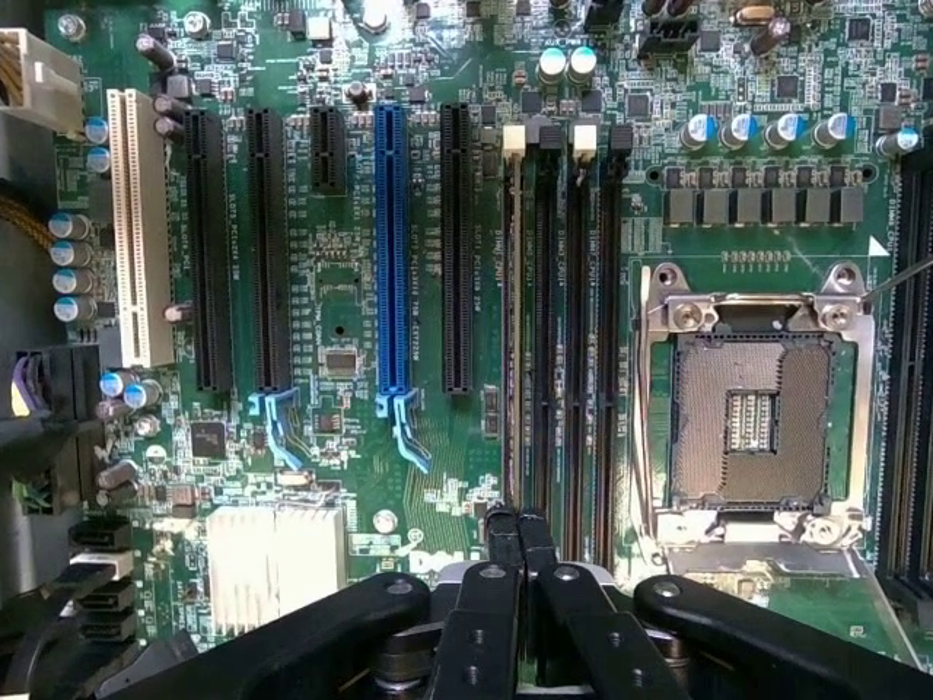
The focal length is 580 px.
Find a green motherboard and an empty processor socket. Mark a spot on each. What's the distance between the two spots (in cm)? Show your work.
Green motherboard: pixel (352, 220), depth ≈ 18.8 cm
Empty processor socket: pixel (760, 416), depth ≈ 18.6 cm
Gap in the image plane ≈ 14.8 cm
Depth gap = 18.8 - 18.6 = 0.2 cm
Distance = √(gap in the image plane² + depth gap²) = √(14.8² + 0.2²) = 14.8 cm
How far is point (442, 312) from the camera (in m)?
0.187
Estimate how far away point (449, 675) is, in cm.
7.4
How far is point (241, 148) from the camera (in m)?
0.188
